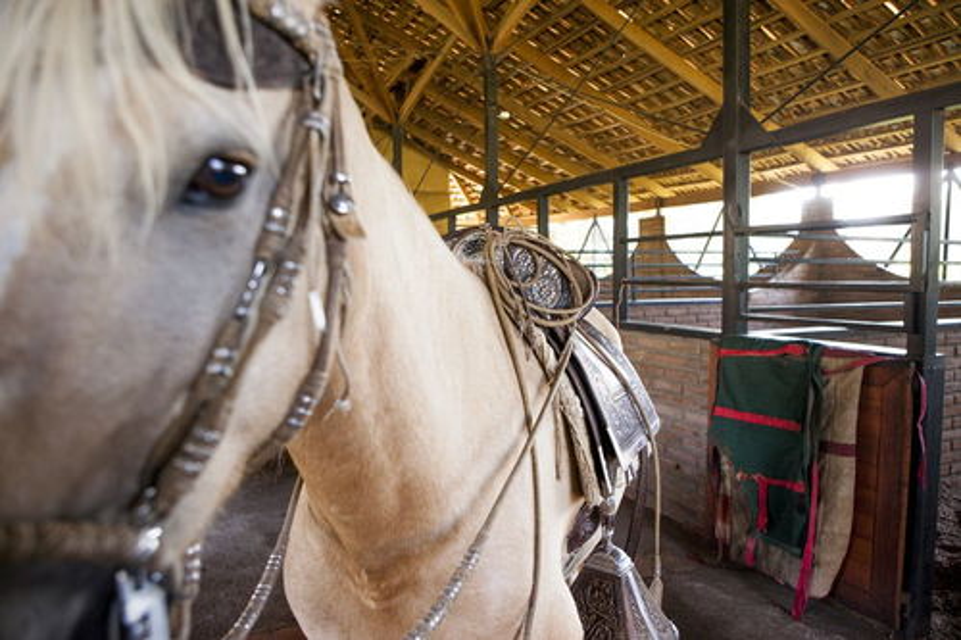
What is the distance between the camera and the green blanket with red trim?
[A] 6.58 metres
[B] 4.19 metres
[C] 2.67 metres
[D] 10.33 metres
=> [C] 2.67 metres
